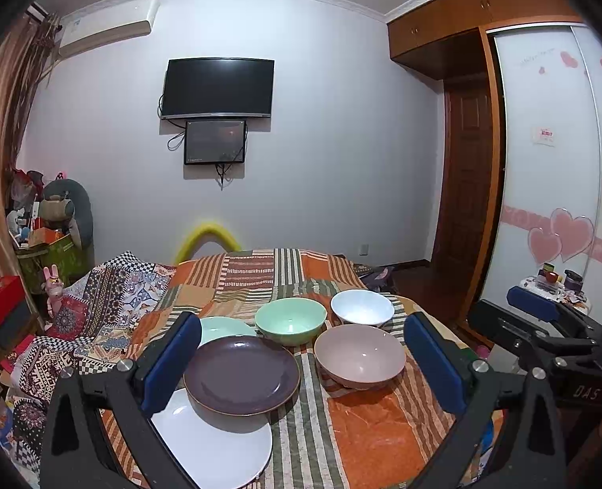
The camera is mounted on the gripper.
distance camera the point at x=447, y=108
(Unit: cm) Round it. Its depth is about 179 cm.
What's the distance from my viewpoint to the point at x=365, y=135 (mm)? The depth is 1733 mm.
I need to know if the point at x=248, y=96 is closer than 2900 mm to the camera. Yes.
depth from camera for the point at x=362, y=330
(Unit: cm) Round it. 43 cm from the camera.
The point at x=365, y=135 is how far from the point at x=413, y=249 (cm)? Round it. Roughly 123 cm in a straight line.
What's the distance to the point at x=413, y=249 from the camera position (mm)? Close to 2281 mm.
